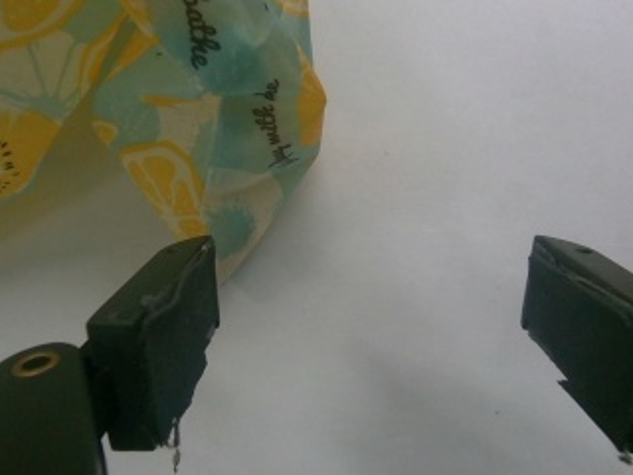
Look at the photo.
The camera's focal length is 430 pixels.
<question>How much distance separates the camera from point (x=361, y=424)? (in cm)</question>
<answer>Approximately 14.0 centimetres.</answer>
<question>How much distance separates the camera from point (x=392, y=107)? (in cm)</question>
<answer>Approximately 20.7 centimetres.</answer>
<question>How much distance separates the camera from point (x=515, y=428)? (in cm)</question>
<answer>Approximately 13.9 centimetres.</answer>
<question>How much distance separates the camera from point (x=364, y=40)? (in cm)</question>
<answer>Approximately 23.2 centimetres.</answer>
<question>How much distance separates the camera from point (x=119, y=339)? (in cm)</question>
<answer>Approximately 6.6 centimetres.</answer>
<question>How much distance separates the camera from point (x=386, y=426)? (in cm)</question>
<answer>Approximately 14.0 centimetres.</answer>
